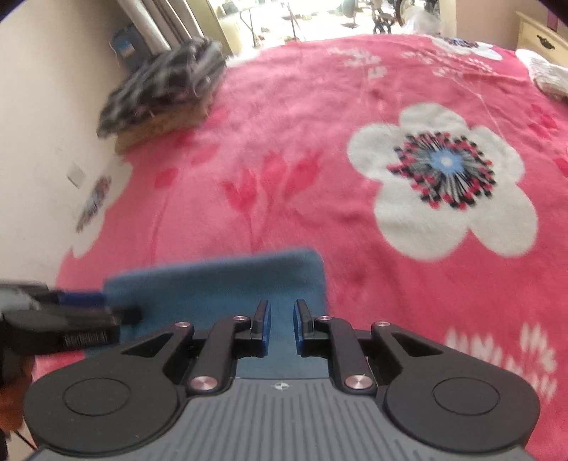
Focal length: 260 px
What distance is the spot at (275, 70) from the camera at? Approximately 17.4 inches.
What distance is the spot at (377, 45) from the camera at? Approximately 16.2 inches.
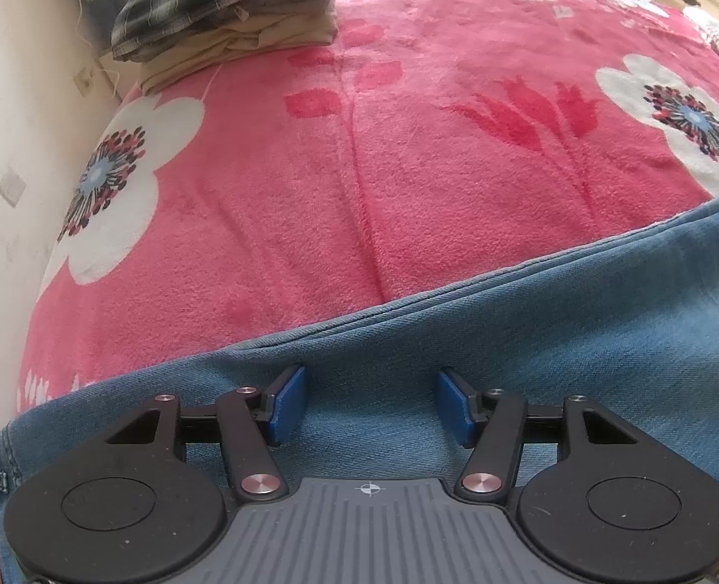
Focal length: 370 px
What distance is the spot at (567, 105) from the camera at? Approximately 9.6 inches.
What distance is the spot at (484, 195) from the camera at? Approximately 8.1 inches.
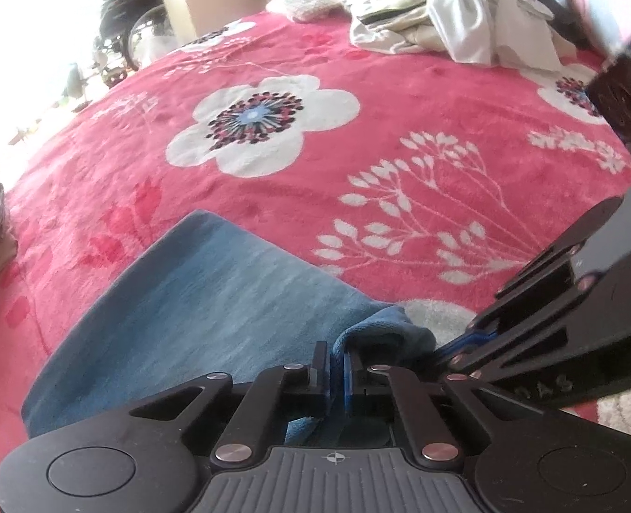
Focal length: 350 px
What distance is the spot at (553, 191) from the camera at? Approximately 10.0 inches.
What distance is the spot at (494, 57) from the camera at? Approximately 16.2 inches.
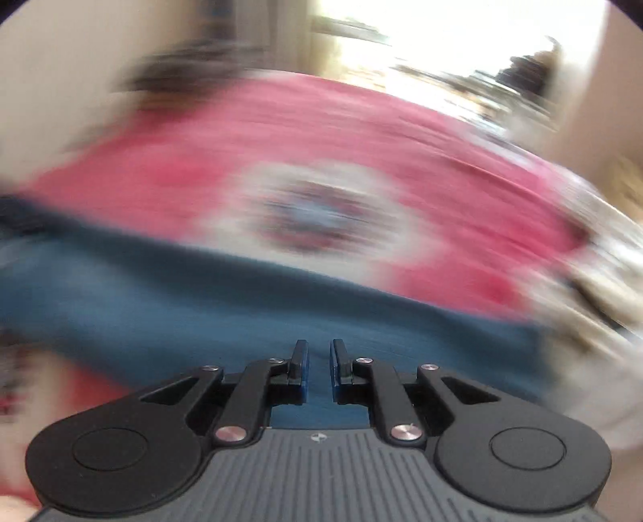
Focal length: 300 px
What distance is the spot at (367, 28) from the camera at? Approximately 54.6 inches.
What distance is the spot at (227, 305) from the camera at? Approximately 9.1 inches.
